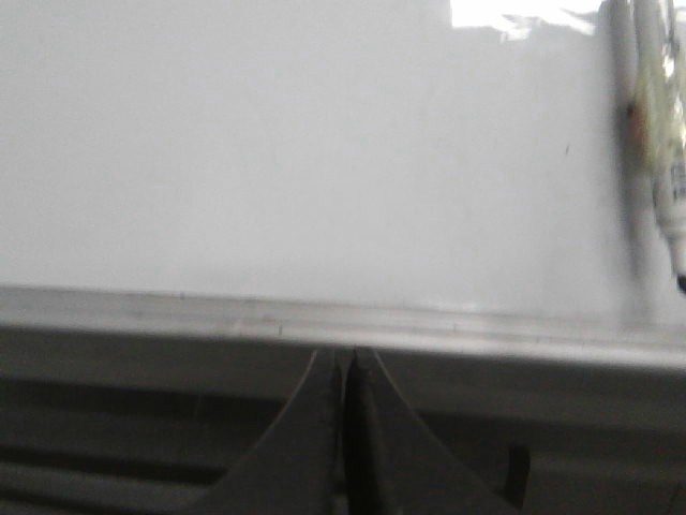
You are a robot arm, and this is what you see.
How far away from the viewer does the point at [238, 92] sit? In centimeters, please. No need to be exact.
It's roughly 25cm from the lens.
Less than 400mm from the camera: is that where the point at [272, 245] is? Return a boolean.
true
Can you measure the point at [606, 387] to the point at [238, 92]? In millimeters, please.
Just about 211mm.
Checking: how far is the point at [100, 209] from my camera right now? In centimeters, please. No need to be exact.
Around 26cm.
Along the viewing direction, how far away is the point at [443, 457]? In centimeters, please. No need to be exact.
It's 7cm away.
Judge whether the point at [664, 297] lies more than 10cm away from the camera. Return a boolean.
true
